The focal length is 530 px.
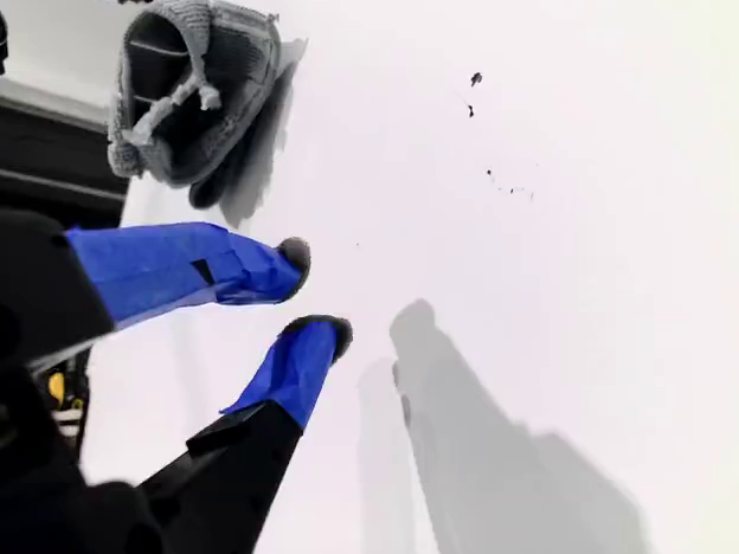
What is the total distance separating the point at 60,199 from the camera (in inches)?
71.19

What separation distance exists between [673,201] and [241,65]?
0.226 meters

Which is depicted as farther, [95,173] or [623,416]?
[95,173]

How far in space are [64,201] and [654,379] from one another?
2.044 meters

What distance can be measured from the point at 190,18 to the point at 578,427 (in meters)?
0.241

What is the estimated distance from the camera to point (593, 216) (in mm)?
114

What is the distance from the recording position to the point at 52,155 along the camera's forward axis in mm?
1790

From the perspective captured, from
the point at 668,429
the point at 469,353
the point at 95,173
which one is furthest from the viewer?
the point at 95,173

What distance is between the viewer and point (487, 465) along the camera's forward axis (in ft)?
0.416

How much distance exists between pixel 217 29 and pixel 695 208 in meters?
0.236

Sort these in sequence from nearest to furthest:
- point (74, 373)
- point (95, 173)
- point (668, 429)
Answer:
point (668, 429) → point (74, 373) → point (95, 173)

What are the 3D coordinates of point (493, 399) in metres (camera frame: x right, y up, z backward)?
(0.030, -0.029, -0.128)

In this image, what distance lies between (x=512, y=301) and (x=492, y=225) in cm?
2.1

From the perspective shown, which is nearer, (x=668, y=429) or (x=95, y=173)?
(x=668, y=429)

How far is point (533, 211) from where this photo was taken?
0.415 ft

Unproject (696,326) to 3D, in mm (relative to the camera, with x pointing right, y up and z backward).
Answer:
(58, -9, -94)

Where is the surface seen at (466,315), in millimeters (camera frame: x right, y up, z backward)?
(25, -10, -139)

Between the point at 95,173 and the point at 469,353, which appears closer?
the point at 469,353

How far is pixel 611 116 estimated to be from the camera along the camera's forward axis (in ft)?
0.373

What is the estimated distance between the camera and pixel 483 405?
0.130 m

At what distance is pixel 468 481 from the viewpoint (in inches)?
5.15

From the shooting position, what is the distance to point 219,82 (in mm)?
274

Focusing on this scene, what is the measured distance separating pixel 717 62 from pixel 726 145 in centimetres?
1.6
